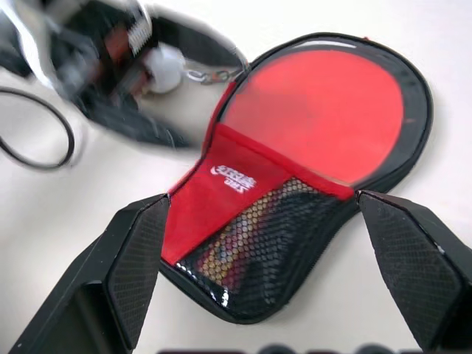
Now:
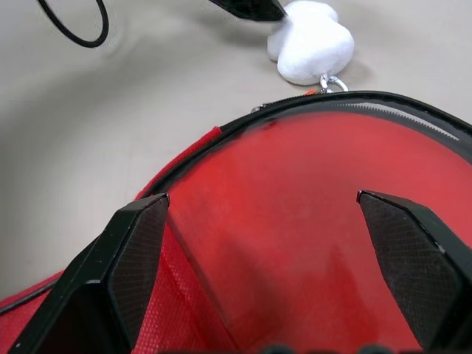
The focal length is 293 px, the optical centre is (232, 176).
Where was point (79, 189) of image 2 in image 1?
[123, 149]
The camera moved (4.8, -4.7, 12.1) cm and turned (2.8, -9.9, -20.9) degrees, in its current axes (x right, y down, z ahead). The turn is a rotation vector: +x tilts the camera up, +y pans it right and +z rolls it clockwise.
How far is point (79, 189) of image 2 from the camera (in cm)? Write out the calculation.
Match in image 1: (123, 149)
Lens distortion: small
With the camera's turn undone = (123, 149) rotated by (-2.8, 9.9, 20.9) degrees = (190, 138)
Disparity in x = 190 − 79 = 111 px
Pixels from centre = 190 − 232 = -42 px
Depth = (focal length × move right − pixels from centre × move ahead) / disparity = (293 × 4.8 − (-42) × 12.1) / 111 = (1406.4 − (-508.2)) / 111 = 1914.6 / 111 = 17.2 cm
